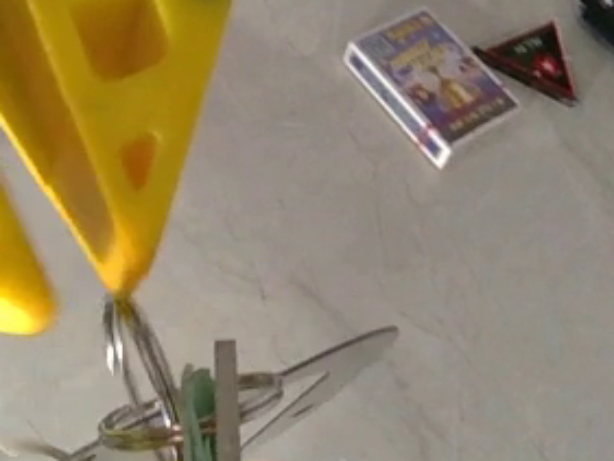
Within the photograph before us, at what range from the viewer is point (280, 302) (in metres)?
0.427

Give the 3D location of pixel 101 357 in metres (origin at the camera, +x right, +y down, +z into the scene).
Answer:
(-0.096, 0.059, 0.396)

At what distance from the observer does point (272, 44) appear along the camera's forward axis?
504mm

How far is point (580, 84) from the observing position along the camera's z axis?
53.4 centimetres

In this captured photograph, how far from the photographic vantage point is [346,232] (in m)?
0.453

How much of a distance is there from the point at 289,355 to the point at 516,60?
0.237 meters

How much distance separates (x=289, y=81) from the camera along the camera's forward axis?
0.494 meters

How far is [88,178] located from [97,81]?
0.036ft

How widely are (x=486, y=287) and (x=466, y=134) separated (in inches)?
3.30

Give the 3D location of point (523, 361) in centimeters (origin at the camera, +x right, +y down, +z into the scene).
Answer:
(10.5, 6.4, 43.8)

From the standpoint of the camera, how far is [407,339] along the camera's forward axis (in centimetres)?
43.2

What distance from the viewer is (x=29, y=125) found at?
0.107 m

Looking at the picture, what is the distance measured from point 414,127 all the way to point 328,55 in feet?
0.231

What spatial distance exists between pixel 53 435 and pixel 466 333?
205mm

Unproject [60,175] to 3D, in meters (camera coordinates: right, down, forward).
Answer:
(-0.031, -0.007, 0.104)

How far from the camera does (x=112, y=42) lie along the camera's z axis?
0.100 meters

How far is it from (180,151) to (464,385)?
1.141 feet

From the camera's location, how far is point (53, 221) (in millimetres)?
422
